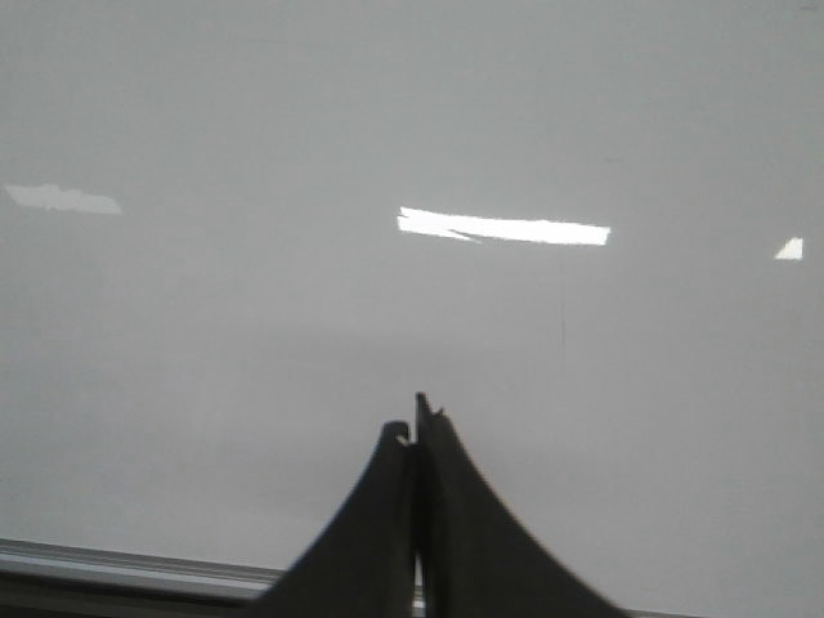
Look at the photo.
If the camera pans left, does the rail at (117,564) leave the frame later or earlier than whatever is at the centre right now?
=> later
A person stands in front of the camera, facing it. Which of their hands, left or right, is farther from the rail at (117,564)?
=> left
